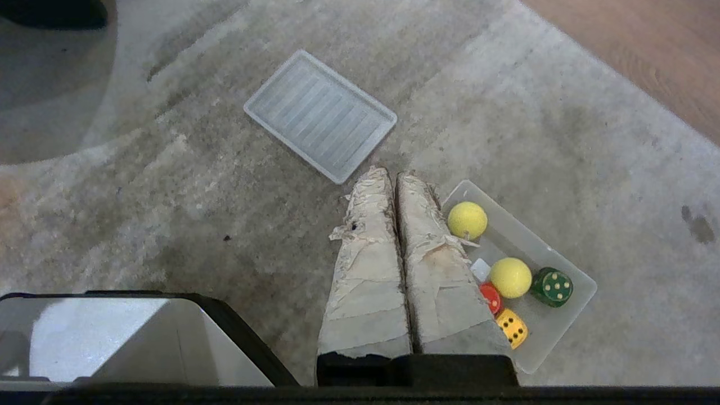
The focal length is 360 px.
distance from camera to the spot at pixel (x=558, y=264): 56.4 cm
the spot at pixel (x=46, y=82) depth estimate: 78.2 cm
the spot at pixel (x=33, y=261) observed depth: 67.7 cm
